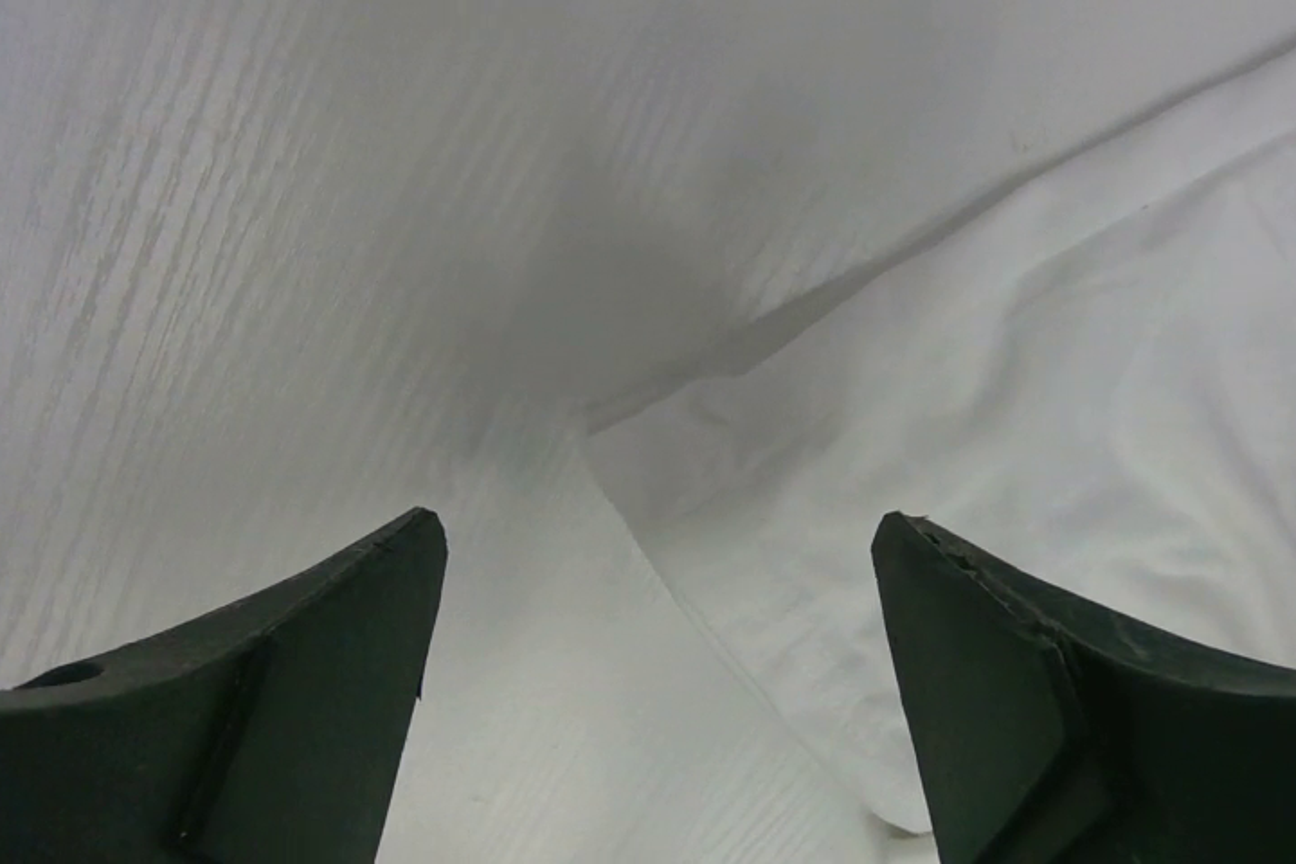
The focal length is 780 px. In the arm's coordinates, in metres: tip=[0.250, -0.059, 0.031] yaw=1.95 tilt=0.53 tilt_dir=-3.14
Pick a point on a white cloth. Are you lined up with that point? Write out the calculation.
White cloth: pixel (1133, 386)
Going straight down, the gripper lands at: (650, 484)
Offset right in the picture ≈ 0.115 m
Offset up in the picture ≈ 0.015 m
Picture right, in the arm's axes = (cos(yaw), sin(yaw)) = (cos(1.95), sin(1.95)) = (-0.370, 0.929)
Picture up, in the arm's axes = (-sin(yaw), cos(yaw)) = (-0.929, -0.370)
Move = offset right × picture right + offset up × picture up = 0.115 × (-0.370, 0.929) + 0.015 × (-0.929, -0.370) = (-0.056, 0.101) m
Target = tip + move = (0.250, -0.059) + (-0.056, 0.101) = (0.194, 0.042) m
Length of the move = √((-0.056)² + 0.101²) = 0.115 m
Lined up (within 0.02 m)? 0.115 ≥ 0.02, so no
